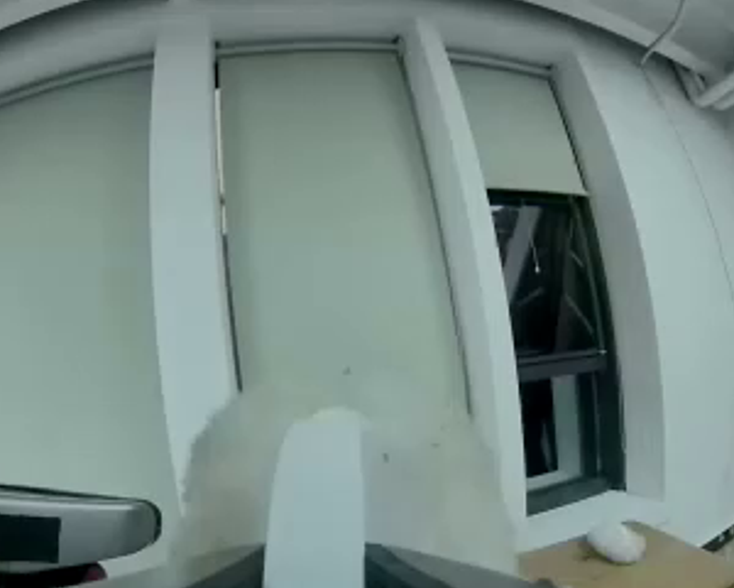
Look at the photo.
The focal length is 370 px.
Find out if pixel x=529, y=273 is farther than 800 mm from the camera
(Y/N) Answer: Y
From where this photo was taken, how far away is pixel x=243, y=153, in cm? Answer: 137 cm
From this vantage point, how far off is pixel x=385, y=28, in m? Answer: 1.55 m
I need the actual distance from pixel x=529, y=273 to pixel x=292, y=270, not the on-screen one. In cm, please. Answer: 112 cm
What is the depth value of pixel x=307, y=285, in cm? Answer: 130 cm
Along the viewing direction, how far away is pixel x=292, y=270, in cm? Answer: 130 cm
